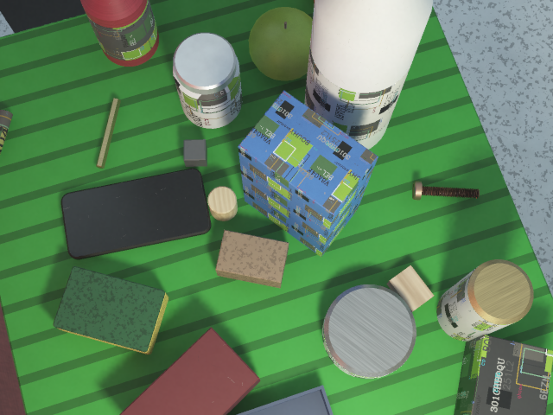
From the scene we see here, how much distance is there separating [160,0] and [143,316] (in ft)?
1.132

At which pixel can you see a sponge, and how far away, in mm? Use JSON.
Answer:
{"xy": [111, 309], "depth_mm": 730}

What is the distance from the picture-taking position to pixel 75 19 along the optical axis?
0.845 meters

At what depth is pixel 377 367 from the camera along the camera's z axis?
0.715 meters

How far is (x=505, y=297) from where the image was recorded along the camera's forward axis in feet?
2.075

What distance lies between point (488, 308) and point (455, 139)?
0.235 m

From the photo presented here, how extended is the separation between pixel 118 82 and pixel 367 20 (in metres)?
0.347

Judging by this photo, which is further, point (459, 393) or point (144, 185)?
point (144, 185)

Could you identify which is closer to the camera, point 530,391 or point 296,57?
point 530,391

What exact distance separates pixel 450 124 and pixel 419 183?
0.082 metres

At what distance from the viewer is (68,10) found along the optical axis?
4.425 ft

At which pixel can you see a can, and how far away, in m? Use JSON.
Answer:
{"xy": [486, 300], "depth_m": 0.632}

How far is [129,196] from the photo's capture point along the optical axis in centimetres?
78.4

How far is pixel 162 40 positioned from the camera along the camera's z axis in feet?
2.752

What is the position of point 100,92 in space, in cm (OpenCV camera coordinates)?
(-18.2, -12.0, 82.3)

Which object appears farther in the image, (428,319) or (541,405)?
(428,319)

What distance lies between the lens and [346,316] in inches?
28.62

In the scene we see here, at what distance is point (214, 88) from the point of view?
721 millimetres

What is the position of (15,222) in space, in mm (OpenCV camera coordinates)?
(-258, 15, 785)
